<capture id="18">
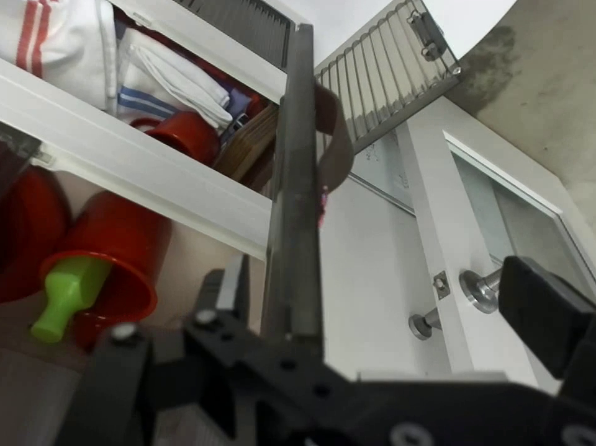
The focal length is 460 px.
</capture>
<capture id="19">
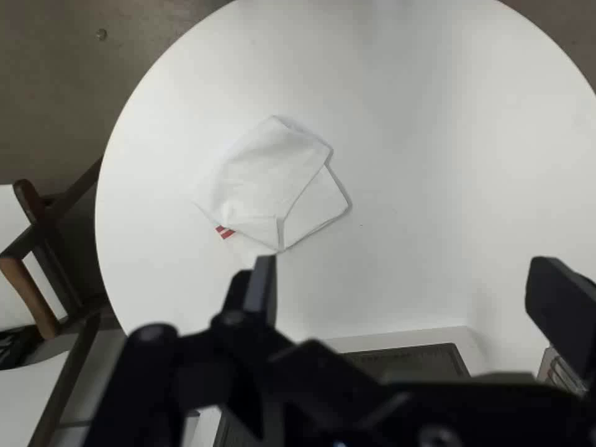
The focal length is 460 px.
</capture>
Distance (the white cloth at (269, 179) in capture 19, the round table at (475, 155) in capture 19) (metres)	0.309
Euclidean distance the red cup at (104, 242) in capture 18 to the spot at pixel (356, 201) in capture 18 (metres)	0.910
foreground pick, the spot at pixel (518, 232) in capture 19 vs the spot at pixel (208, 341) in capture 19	spot at pixel (208, 341) in capture 19
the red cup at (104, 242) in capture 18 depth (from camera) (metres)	0.328
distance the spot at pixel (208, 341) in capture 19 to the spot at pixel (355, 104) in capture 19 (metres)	0.582
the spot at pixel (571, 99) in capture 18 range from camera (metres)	1.614
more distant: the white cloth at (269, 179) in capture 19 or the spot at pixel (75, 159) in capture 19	spot at pixel (75, 159) in capture 19
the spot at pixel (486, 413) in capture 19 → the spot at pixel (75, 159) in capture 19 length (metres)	1.490
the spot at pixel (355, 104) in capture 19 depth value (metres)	0.652
